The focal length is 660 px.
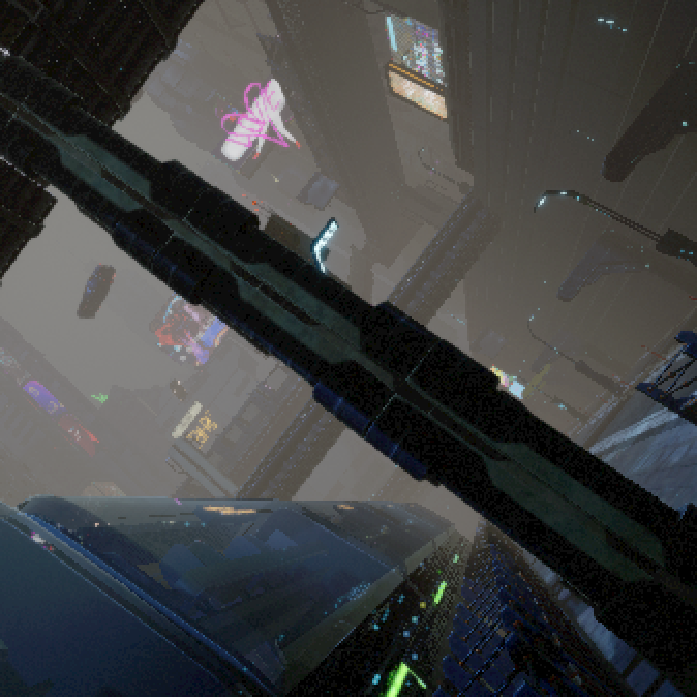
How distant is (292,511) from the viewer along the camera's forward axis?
12.6 metres

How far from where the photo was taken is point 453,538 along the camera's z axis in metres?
29.5

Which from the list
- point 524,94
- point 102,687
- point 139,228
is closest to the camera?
point 102,687

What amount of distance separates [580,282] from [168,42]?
24430mm

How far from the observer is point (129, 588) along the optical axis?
4802 millimetres

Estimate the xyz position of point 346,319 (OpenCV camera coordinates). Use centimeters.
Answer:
(-6, -27, 653)

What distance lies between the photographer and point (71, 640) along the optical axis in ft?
14.2

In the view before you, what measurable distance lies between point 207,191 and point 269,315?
1.63 m

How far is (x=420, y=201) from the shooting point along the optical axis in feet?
187

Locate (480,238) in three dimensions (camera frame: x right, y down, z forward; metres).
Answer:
(6.91, -5.95, 38.25)

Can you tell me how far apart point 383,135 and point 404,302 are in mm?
19295

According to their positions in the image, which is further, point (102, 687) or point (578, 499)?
point (578, 499)

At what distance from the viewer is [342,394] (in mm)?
6318

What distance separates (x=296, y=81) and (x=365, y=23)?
503cm

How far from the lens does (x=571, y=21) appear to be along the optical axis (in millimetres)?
21595

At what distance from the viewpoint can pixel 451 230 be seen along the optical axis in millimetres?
37824

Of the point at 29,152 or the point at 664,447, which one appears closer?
the point at 29,152

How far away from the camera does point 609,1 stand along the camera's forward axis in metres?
20.2

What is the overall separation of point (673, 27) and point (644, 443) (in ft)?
36.8

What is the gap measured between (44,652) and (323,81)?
4040 centimetres

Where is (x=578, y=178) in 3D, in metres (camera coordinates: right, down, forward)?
(9.33, -7.08, 30.08)

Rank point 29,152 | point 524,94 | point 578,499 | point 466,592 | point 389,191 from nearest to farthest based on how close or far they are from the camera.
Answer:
point 578,499 → point 29,152 → point 466,592 → point 524,94 → point 389,191

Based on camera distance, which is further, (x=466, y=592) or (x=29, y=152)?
(x=466, y=592)
